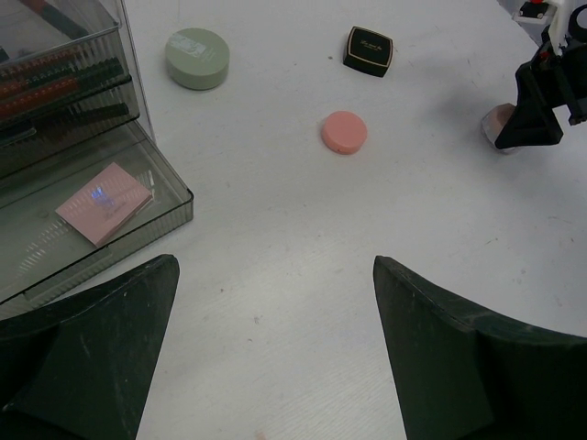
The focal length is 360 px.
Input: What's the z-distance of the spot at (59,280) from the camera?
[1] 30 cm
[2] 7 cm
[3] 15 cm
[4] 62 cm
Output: 1
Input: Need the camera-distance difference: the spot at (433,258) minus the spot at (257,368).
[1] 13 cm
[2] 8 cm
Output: 2
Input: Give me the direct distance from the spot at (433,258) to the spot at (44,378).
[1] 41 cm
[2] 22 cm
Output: 1
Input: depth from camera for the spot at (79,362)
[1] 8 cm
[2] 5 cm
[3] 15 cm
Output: 1
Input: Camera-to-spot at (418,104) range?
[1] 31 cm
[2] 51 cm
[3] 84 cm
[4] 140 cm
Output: 2
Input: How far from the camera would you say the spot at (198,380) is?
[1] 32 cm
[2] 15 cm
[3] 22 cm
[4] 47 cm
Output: 1
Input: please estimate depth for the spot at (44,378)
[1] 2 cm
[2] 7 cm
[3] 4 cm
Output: 2
